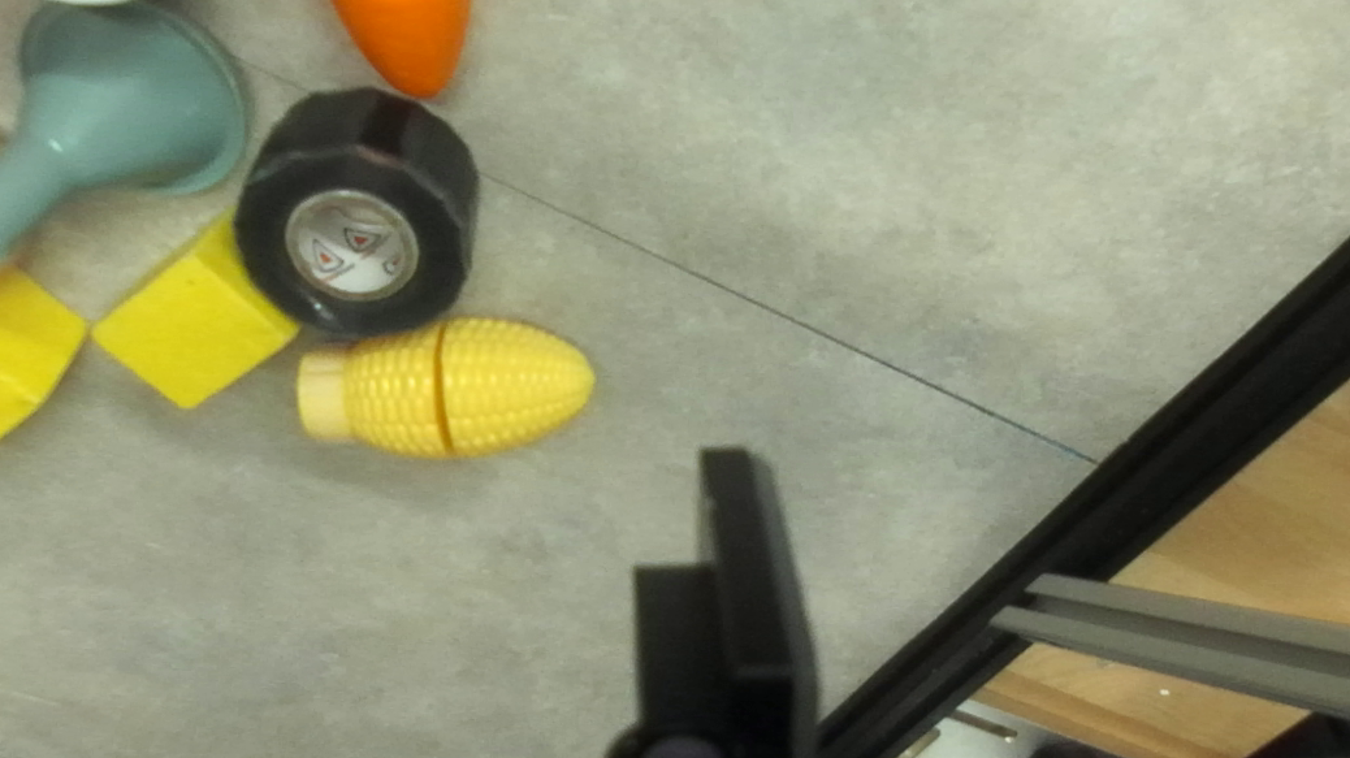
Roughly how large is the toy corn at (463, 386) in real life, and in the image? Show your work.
Physical size ≈ 8.1 cm
Endpoints: (295, 392), (594, 383)
Size in pixels = sqrt((594 - 295)^2 + (392 - 383)^2) = 299 px
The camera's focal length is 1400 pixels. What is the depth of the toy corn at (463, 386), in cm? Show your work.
Distance = focal length * physical size / size in pixels = 1400 * 8.1 / 299 = 37.9 cm
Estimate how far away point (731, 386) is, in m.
0.41
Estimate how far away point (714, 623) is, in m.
0.13
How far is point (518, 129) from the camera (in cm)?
35.0
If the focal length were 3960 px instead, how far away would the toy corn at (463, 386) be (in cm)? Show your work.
Distance = focal length * physical size / size in pixels = 3960 * 8.1 / 299 = 107.3 cm
